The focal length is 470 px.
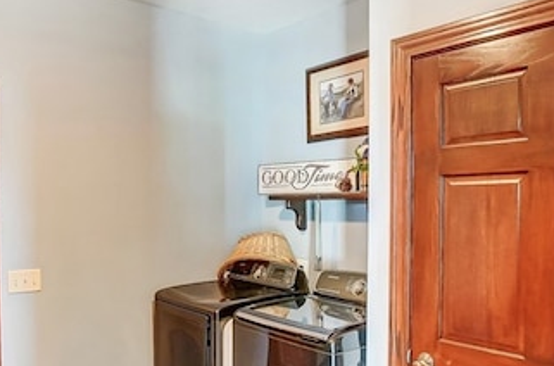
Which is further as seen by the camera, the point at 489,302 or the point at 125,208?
the point at 125,208

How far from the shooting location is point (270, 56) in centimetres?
341

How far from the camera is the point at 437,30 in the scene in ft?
5.60

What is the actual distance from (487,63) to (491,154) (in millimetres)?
296

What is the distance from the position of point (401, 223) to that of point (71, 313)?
1853 mm

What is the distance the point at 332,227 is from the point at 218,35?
4.92 feet

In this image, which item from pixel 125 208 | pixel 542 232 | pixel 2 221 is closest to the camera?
pixel 542 232

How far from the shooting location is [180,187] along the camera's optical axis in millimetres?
2995

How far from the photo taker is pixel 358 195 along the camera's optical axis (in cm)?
242

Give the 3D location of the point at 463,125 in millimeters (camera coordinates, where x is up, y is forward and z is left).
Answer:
(187, 1648, -625)

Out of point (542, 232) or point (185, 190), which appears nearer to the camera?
point (542, 232)

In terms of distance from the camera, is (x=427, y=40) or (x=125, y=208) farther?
(x=125, y=208)

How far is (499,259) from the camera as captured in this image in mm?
1539

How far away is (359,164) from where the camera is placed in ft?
7.89

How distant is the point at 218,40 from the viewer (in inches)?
128

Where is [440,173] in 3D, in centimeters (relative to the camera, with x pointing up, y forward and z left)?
(3, 169, -57)

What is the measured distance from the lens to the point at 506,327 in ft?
4.96

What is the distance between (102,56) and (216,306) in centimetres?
156

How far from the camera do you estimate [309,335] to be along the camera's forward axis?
1887 mm

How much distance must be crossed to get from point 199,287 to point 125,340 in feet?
1.77

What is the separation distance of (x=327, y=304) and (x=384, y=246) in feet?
2.32

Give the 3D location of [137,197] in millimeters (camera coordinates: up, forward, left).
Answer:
(-97, 2799, 849)

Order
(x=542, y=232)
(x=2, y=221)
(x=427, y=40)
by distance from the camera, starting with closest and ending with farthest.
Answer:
(x=542, y=232) < (x=427, y=40) < (x=2, y=221)
